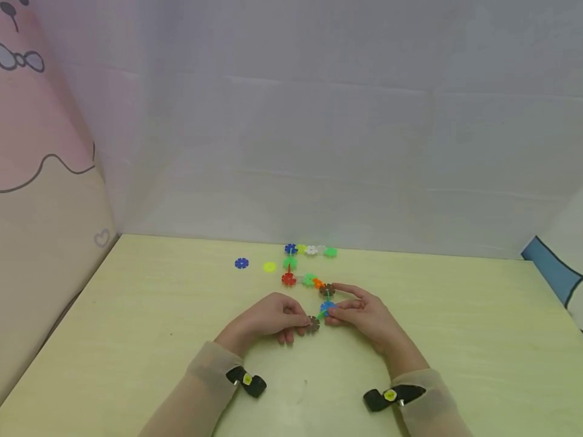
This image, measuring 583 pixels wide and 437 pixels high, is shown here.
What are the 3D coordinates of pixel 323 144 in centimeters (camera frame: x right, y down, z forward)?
(5.8, -15.0, 53.6)

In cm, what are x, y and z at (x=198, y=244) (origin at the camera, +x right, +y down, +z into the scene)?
(-23.0, 7.0, 70.4)

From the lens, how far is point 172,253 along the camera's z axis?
26.84 inches

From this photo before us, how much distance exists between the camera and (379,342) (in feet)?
1.613

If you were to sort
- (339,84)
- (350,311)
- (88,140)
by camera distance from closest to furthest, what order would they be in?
(339,84) → (350,311) → (88,140)

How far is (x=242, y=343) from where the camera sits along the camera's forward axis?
1.530 ft

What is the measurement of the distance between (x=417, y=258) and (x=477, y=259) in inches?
5.46

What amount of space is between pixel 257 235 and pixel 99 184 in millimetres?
400

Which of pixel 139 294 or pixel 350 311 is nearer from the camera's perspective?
pixel 350 311

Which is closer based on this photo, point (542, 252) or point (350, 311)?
point (350, 311)

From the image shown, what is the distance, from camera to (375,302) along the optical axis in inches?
21.18

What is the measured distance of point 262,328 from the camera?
0.478 metres

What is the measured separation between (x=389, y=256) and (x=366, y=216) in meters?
0.125

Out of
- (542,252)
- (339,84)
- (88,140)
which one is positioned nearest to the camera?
(339,84)

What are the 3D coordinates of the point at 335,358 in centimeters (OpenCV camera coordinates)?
(7.7, 27.4, 51.8)

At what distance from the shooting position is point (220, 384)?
1.373 feet

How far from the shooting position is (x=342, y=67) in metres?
0.446

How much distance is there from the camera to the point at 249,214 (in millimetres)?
652

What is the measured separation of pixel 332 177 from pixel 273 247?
23.5cm

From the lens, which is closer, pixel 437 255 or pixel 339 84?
pixel 339 84

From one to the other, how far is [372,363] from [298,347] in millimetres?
130

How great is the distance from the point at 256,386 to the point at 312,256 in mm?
315

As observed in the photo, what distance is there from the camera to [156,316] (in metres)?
0.564
